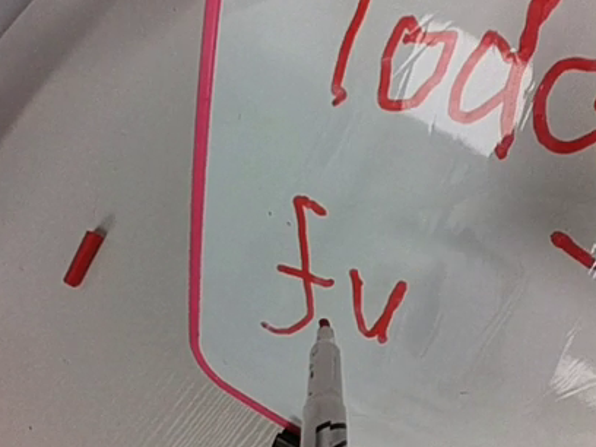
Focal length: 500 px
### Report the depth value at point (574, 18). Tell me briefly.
About 4.2 inches.

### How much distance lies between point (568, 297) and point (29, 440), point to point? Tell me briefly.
I'd say 14.2 inches.

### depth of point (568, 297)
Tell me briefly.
About 5.6 inches from the camera.

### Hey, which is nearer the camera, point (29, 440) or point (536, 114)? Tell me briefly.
It's point (536, 114).

